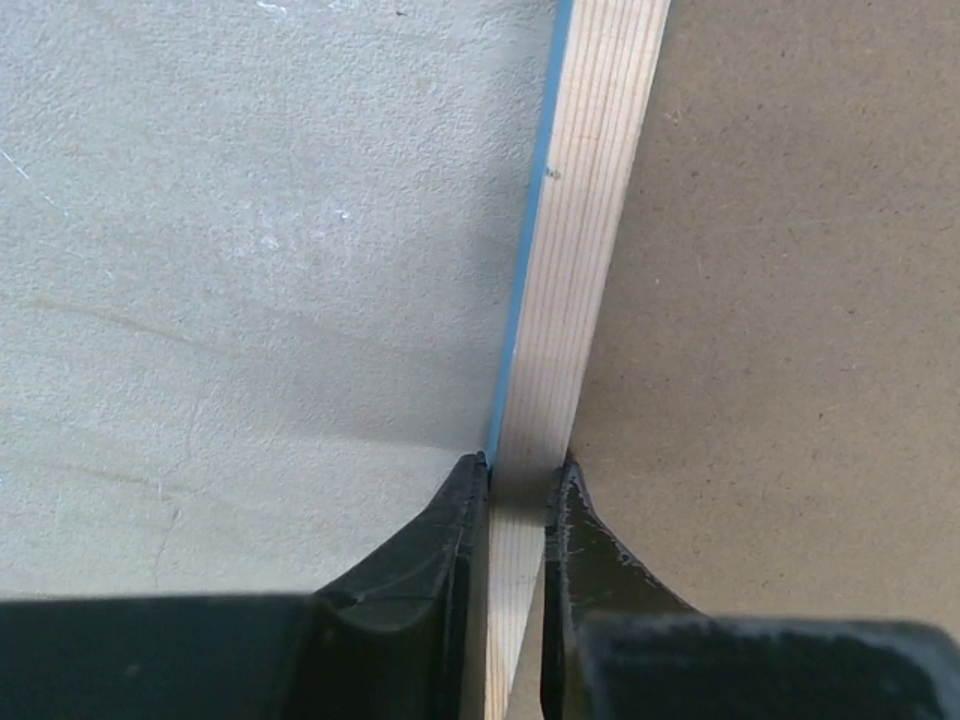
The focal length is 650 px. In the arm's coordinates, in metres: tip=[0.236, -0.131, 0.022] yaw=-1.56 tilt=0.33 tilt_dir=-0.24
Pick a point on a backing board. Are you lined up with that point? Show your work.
Backing board: at (887, 300)
Going straight down, the gripper lands at: (522, 448)
Offset right in the picture ≈ 0.082 m
Offset up in the picture ≈ 0.037 m
Picture right, in the arm's axes = (cos(yaw), sin(yaw)) = (cos(-1.56), sin(-1.56)) = (0.011, -1.000)
Picture up, in the arm's axes = (-sin(yaw), cos(yaw)) = (1.000, 0.011)
Move = offset right × picture right + offset up × picture up = 0.082 × (0.011, -1.000) + 0.037 × (1.000, 0.011) = (0.038, -0.082) m
New position = tip + move = (0.236, -0.131) + (0.038, -0.082) = (0.274, -0.213) m
Distance to move = √(0.038² + (-0.082)²) = 0.090 m
Lined up (within 0.02 m)? 0.090 ≥ 0.02, so no
